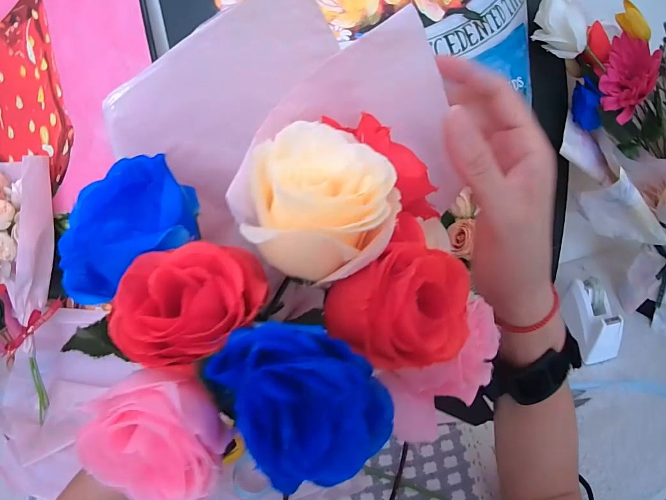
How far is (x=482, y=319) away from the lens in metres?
0.161

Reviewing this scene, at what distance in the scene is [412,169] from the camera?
173 millimetres

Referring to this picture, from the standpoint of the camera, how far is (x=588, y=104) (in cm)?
35.4

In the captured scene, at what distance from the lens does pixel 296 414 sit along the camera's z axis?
0.366 feet

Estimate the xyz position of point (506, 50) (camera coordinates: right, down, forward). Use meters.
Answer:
(0.210, -0.207, 0.373)

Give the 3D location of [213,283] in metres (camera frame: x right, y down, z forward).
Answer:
(-0.041, 0.012, 0.130)

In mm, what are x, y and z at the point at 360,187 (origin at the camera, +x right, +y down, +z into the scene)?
(10, -21, 134)

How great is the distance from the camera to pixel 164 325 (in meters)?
0.124

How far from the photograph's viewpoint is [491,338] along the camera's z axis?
0.169 meters

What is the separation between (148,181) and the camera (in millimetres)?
132

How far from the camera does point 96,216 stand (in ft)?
0.419

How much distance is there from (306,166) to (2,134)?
453mm

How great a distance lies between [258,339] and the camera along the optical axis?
0.115 metres
